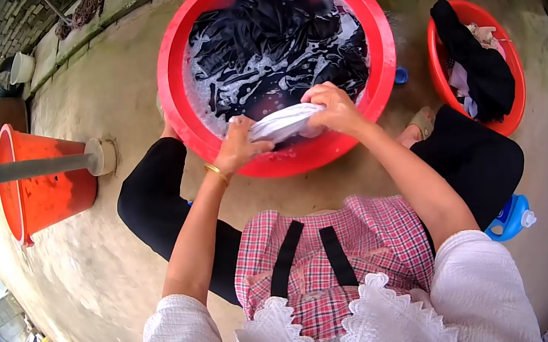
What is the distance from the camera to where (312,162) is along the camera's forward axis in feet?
1.976

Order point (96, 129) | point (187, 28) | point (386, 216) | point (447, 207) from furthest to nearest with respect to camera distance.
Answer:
point (96, 129) → point (187, 28) → point (386, 216) → point (447, 207)

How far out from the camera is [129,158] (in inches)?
33.68

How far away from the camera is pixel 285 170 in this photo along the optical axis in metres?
0.608

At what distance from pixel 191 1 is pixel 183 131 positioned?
0.447 meters

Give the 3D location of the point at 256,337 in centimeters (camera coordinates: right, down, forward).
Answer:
(-2.6, 19.1, 21.8)

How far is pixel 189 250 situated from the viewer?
1.092ft

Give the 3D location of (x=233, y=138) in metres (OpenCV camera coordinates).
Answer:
(-0.075, -0.059, 0.425)

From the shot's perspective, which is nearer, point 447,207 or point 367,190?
point 447,207

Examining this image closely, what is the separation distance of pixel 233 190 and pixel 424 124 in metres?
0.705

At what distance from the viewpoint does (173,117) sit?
62.1 centimetres

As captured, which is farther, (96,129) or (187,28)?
(96,129)

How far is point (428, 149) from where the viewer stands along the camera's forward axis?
0.523 m

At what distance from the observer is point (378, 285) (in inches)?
9.01

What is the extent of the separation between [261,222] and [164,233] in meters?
0.202

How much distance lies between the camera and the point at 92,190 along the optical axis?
90.9cm

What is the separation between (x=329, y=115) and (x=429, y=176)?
19.1cm

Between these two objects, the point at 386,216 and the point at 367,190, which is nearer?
the point at 386,216

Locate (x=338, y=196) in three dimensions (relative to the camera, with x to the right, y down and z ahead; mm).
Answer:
(214, 87, 755)

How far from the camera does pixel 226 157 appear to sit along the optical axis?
405mm

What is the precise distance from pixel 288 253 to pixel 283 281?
3.19 inches

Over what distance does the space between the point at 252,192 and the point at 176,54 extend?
0.527m

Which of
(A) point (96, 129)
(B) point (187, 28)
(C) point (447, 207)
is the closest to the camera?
(C) point (447, 207)
